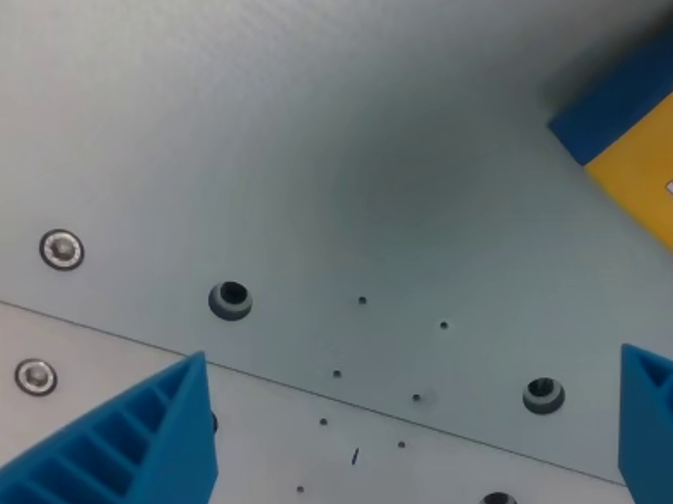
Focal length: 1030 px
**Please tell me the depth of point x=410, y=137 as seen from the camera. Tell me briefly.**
Approximately 15.8 inches.

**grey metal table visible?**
yes

